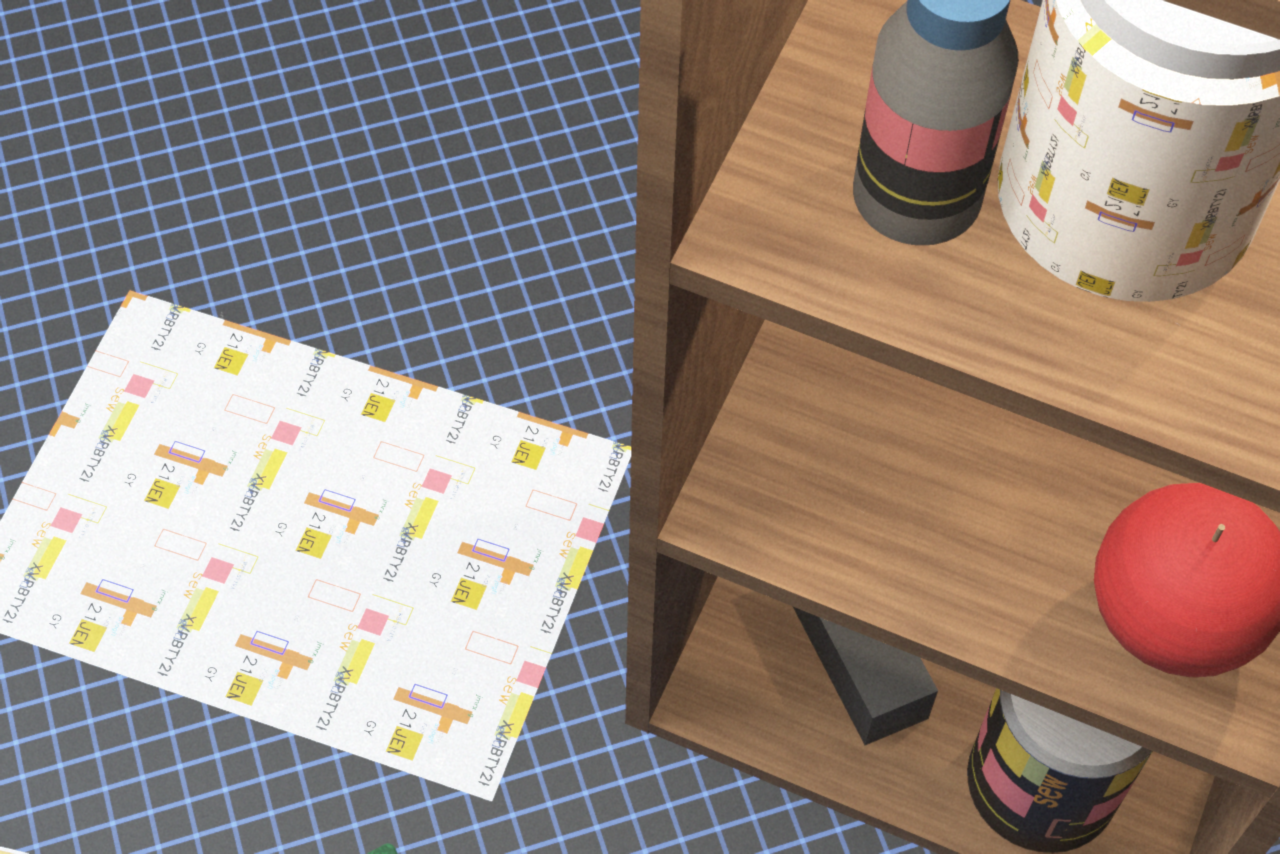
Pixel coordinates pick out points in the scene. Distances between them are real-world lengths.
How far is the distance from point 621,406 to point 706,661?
0.161 metres

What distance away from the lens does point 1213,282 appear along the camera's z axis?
70.4 centimetres

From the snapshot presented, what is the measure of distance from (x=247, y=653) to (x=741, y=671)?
0.250 metres

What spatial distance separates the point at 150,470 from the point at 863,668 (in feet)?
1.288

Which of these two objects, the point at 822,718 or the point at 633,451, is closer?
the point at 633,451

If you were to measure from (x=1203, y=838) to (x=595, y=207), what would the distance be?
48.5 cm

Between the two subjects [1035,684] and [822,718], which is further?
[822,718]

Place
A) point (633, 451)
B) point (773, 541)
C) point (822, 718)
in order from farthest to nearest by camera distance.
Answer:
point (822, 718) > point (773, 541) > point (633, 451)

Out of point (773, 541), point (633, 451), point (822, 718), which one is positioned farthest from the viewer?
point (822, 718)

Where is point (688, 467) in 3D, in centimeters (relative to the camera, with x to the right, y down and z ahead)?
(2.0, 1.7, 89.7)

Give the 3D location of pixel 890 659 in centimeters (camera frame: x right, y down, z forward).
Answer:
(12.1, 11.2, 104.5)

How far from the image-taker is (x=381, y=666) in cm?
109.2

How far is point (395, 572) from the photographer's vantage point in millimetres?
1118

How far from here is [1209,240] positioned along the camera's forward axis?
2.217 ft

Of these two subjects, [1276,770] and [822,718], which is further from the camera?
[822,718]

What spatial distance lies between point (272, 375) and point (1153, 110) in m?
0.657

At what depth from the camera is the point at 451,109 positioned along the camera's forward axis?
1.267 m

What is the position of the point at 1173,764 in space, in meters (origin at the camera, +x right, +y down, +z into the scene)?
(0.261, 0.165, 1.059)

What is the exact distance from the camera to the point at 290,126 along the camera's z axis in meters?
1.259

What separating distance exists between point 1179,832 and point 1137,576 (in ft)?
0.889

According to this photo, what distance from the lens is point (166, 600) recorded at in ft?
3.635

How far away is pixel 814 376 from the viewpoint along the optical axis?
0.929m

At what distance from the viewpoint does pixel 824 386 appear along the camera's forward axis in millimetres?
927
